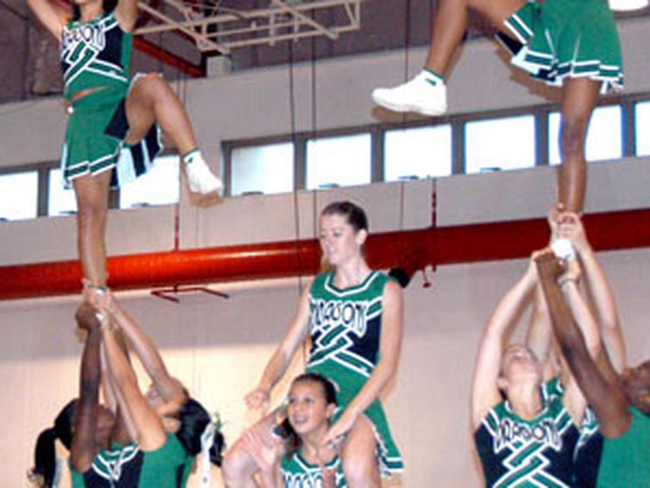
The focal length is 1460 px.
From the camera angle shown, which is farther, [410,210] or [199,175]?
[410,210]

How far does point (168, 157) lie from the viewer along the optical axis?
1535cm

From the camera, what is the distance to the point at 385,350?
247 inches

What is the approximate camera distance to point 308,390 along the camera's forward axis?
20.1 ft

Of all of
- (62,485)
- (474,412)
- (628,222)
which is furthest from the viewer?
(62,485)

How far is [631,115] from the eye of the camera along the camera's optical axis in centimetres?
1319

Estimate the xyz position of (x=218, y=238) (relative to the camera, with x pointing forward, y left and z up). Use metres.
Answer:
(14.90, 1.09, 0.06)

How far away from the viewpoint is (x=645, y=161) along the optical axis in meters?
13.0

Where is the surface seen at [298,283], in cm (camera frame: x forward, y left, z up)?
(1433, 26, -38)

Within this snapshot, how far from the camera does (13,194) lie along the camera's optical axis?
16233 millimetres

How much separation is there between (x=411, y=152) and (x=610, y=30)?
27.2ft

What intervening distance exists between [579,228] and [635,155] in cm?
768

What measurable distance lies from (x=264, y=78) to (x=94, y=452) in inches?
354

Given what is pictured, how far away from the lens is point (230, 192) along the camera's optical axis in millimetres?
15045

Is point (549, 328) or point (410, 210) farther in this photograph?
point (410, 210)

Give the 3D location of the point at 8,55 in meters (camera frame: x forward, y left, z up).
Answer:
(16.22, 3.51, 2.09)

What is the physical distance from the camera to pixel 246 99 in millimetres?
15066

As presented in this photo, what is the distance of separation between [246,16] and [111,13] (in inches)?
220

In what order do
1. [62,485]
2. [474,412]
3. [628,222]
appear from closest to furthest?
1. [474,412]
2. [628,222]
3. [62,485]

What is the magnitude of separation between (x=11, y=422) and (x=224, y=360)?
2517 millimetres

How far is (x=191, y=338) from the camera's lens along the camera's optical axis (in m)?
14.9

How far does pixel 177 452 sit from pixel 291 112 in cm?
861

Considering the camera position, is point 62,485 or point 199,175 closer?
point 199,175
